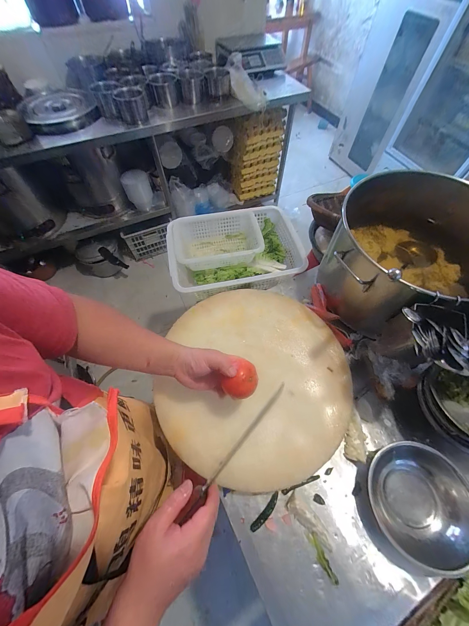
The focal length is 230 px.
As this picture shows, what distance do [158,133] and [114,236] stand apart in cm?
65.1

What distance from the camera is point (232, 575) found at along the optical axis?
34.99 inches

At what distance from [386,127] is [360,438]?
230.7cm

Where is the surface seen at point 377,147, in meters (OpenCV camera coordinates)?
(1.147, -1.322, 1.848)

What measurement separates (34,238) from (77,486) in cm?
151.5

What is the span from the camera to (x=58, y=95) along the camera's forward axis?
98.1cm

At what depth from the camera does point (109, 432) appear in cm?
23.5

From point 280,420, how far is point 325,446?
8.7cm

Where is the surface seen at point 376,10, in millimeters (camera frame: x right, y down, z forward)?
(938, -1989, 1521)

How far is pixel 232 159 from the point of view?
4.733ft

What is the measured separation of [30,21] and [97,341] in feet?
5.504

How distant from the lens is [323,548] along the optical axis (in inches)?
14.79

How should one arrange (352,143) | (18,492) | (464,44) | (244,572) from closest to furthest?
1. (18,492)
2. (244,572)
3. (464,44)
4. (352,143)

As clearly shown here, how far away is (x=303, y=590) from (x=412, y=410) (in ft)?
1.198

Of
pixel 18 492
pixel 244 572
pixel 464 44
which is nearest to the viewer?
pixel 18 492

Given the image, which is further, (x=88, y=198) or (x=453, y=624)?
(x=88, y=198)

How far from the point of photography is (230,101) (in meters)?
1.128

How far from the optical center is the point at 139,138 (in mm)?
1067

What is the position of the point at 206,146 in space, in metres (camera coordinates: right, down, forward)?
(-0.161, -0.943, 1.309)

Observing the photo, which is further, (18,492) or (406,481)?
(406,481)

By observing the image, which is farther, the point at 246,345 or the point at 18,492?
the point at 246,345

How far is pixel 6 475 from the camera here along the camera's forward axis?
0.581ft

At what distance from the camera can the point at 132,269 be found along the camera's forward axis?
5.391 ft
